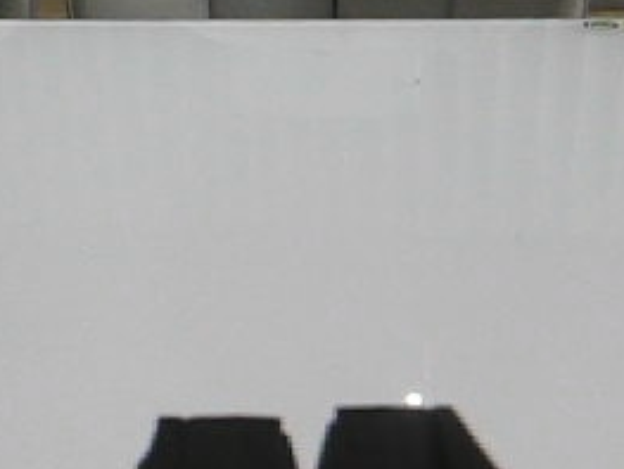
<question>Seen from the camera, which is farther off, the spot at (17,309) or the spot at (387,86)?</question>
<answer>spot at (387,86)</answer>
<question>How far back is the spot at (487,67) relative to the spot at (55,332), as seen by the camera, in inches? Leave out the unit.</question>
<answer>11.2</answer>
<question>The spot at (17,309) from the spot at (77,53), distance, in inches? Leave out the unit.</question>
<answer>13.8</answer>
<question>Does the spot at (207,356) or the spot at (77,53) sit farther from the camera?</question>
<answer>spot at (77,53)</answer>
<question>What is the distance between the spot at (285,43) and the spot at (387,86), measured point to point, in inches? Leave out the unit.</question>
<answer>4.4</answer>
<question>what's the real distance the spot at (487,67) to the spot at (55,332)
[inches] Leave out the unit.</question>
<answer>15.4</answer>
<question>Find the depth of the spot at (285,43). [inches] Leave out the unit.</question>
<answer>32.5</answer>
